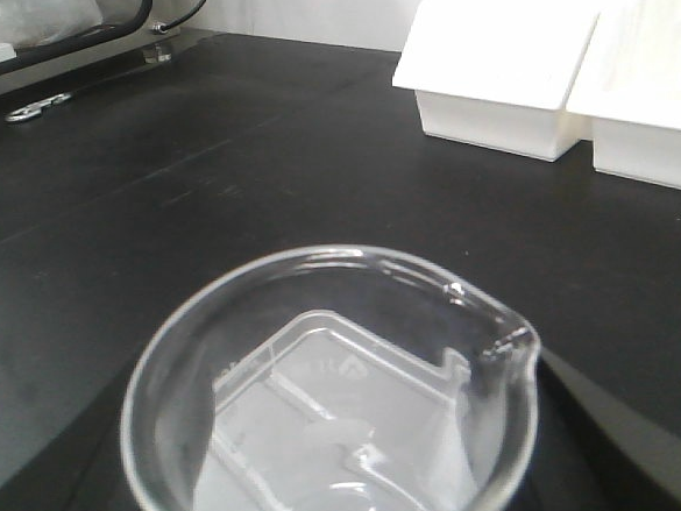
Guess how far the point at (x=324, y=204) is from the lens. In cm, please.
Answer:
About 48.2 centimetres
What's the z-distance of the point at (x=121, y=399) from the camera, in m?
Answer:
About 0.090 metres
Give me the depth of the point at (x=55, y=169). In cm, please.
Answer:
About 61.8 centimetres
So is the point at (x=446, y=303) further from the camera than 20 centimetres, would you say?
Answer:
No
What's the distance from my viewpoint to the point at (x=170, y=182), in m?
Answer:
About 0.556 metres
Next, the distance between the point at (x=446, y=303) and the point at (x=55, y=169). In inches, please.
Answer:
About 24.1 inches
